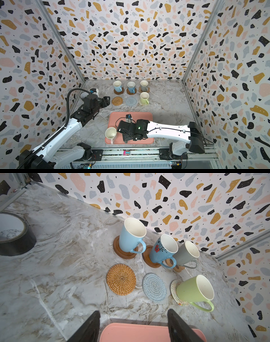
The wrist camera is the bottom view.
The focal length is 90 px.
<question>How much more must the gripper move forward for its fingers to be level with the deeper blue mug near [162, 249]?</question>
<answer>26 cm.</answer>
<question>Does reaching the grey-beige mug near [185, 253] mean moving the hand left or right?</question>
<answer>Right.</answer>
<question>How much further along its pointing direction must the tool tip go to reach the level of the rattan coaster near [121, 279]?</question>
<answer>21 cm.</answer>
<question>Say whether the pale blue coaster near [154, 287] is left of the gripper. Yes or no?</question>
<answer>No.</answer>
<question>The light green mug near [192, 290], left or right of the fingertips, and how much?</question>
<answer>21 cm to the right.</answer>
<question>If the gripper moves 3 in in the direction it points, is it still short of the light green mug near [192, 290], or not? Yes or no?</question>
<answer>Yes.</answer>
